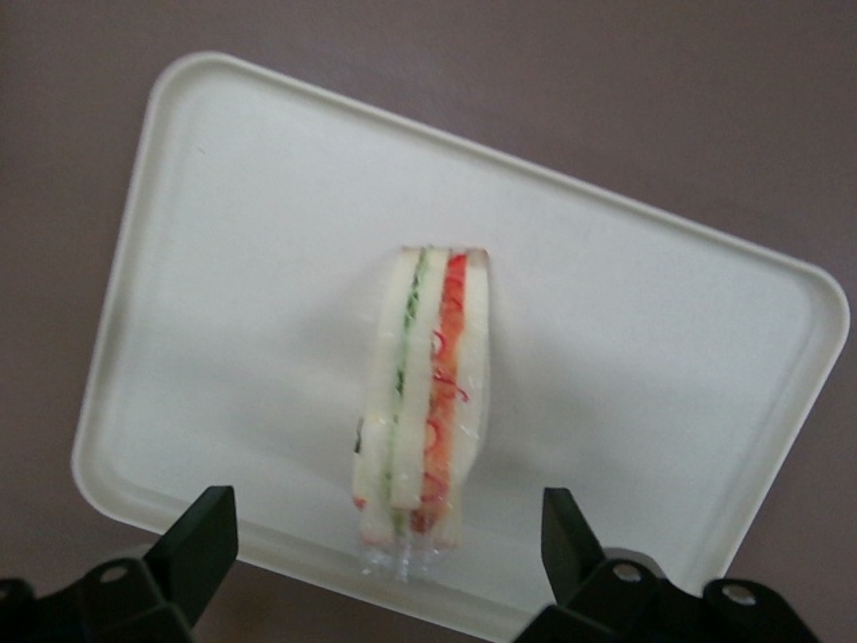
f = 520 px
the cream tray @ [670, 348] distance (gripper tips) (meters):
0.19
jaw tip to the sandwich @ [422, 402] distance (meters):
0.07
